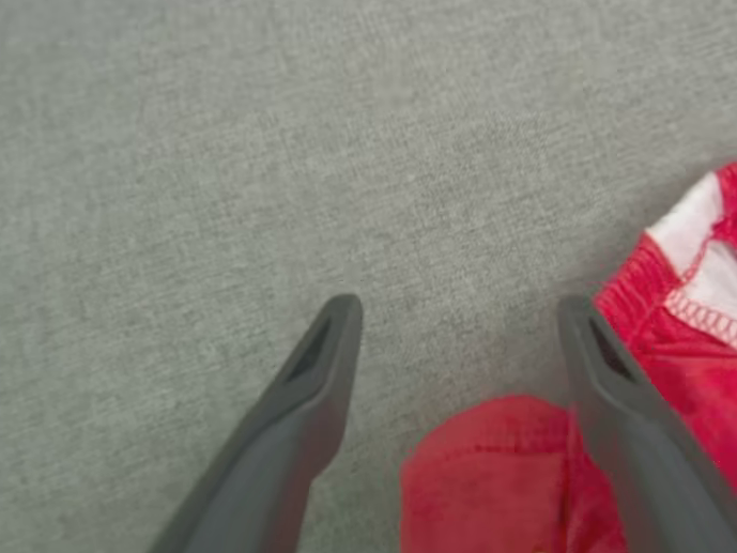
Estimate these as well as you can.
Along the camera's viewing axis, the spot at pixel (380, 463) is 4.7 inches out.
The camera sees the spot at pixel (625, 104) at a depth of 5.1 inches.
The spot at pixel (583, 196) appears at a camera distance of 4.9 inches.
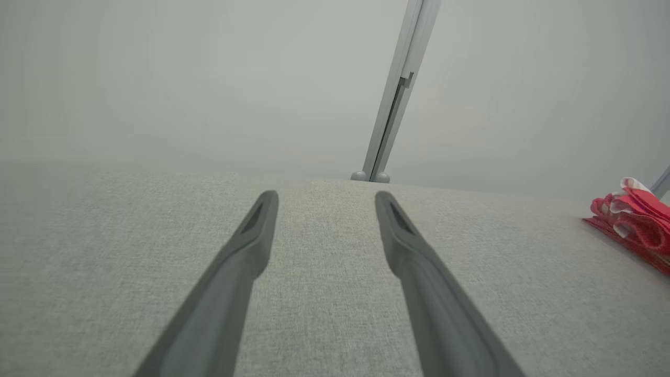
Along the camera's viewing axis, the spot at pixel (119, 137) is 22.4 inches out.
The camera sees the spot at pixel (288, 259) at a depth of 8.4 inches.
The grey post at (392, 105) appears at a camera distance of 24.7 inches.
